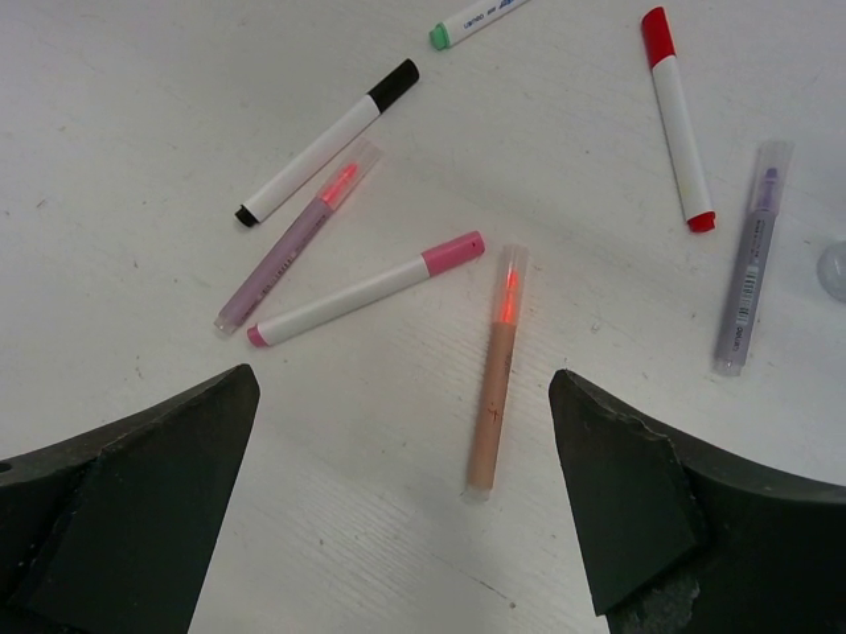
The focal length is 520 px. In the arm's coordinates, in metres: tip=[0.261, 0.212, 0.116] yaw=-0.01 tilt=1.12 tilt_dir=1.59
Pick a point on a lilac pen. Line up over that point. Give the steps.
Lilac pen: at (752, 263)
Where the gripper would land: (423, 408)
Error right in the image ≈ 0.154 m
Error up in the image ≈ 0.066 m
Image right, in the arm's axes = (cos(yaw), sin(yaw)) = (cos(-0.01), sin(-0.01)) = (1.000, -0.010)
Image up, in the arm's axes = (-sin(yaw), cos(yaw)) = (0.010, 1.000)
Move = error right × image right + error up × image up = 0.154 × (1.000, -0.010) + 0.066 × (0.010, 1.000) = (0.155, 0.064) m
Target = tip + move = (0.261, 0.212) + (0.155, 0.064) = (0.416, 0.276) m
Length of the move = √(0.155² + 0.064²) = 0.168 m
Already lined up (within 0.02 m)? 0.168 ≥ 0.02, so no
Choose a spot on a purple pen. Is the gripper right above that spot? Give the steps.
Purple pen: at (291, 245)
Where the gripper would land: (423, 408)
Error right in the image ≈ -0.066 m
Error up in the image ≈ 0.078 m
Image right, in the arm's axes = (cos(yaw), sin(yaw)) = (cos(-0.01), sin(-0.01)) = (1.000, -0.010)
Image up, in the arm's axes = (-sin(yaw), cos(yaw)) = (0.010, 1.000)
Move = error right × image right + error up × image up = -0.066 × (1.000, -0.010) + 0.078 × (0.010, 1.000) = (-0.065, 0.079) m
Target = tip + move = (0.261, 0.212) + (-0.065, 0.079) = (0.196, 0.291) m
Length of the move = √((-0.065)² + 0.079²) = 0.102 m
Lined up (within 0.02 m)? 0.102 ≥ 0.02, so no
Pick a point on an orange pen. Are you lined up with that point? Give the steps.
Orange pen: at (492, 398)
Where the gripper would land: (423, 408)
Error right in the image ≈ 0.031 m
Error up in the image ≈ 0.003 m
Image right, in the arm's axes = (cos(yaw), sin(yaw)) = (cos(-0.01), sin(-0.01)) = (1.000, -0.010)
Image up, in the arm's axes = (-sin(yaw), cos(yaw)) = (0.010, 1.000)
Move = error right × image right + error up × image up = 0.031 × (1.000, -0.010) + 0.003 × (0.010, 1.000) = (0.031, 0.003) m
Target = tip + move = (0.261, 0.212) + (0.031, 0.003) = (0.292, 0.215) m
Length of the move = √(0.031² + 0.003²) = 0.031 m
Lined up (within 0.02 m)? 0.031 ≥ 0.02, so no
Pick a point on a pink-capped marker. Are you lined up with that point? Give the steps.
Pink-capped marker: at (364, 288)
Where the gripper would land: (423, 408)
Error right in the image ≈ -0.029 m
Error up in the image ≈ 0.057 m
Image right, in the arm's axes = (cos(yaw), sin(yaw)) = (cos(-0.01), sin(-0.01)) = (1.000, -0.010)
Image up, in the arm's axes = (-sin(yaw), cos(yaw)) = (0.010, 1.000)
Move = error right × image right + error up × image up = -0.029 × (1.000, -0.010) + 0.057 × (0.010, 1.000) = (-0.028, 0.057) m
Target = tip + move = (0.261, 0.212) + (-0.028, 0.057) = (0.233, 0.269) m
Length of the move = √((-0.028)² + 0.057²) = 0.064 m
Lined up (within 0.02 m)? 0.064 ≥ 0.02, so no
